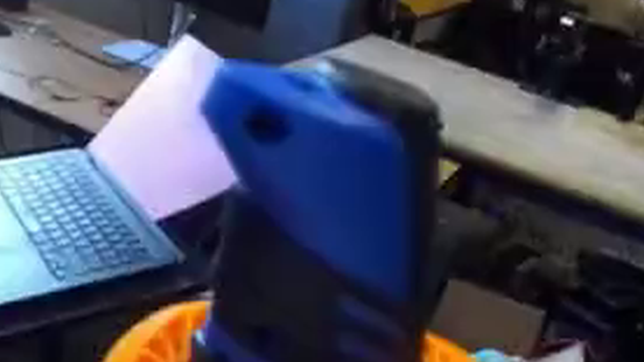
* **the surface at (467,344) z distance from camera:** 1.13m.
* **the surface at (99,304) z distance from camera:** 0.83m.
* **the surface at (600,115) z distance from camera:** 2.62m.
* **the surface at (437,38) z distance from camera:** 3.92m.
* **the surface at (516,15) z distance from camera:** 3.63m.
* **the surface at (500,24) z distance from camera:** 3.76m.
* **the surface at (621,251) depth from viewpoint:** 2.82m.
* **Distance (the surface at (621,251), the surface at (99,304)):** 2.33m.
